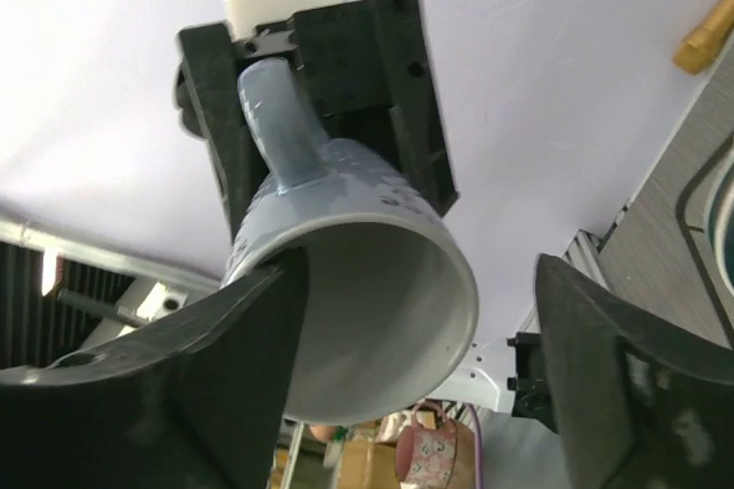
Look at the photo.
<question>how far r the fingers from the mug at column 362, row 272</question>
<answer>Around 3.7 cm, I'd say.</answer>
